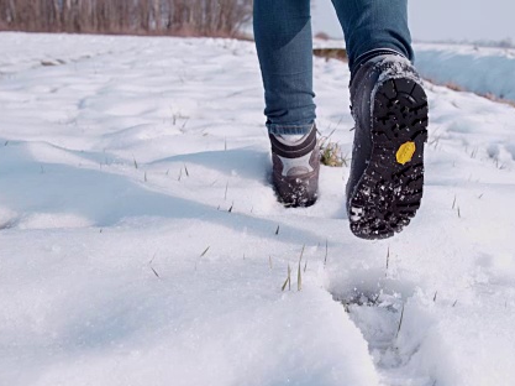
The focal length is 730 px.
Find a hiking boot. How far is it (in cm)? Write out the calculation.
Position in the image: (387, 146)
Edge pixels: (379, 238), (392, 55)
Size in the image = sqrt((392 - 379)**2 + (238 - 55)**2) = 183 px
True size ~ 27.0 cm
Depth = focal length * true size / size in the image = 730 * 27.0 / 183 = 107.7 cm
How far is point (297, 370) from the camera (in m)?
0.881
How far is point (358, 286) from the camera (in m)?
1.130
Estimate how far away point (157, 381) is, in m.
0.867
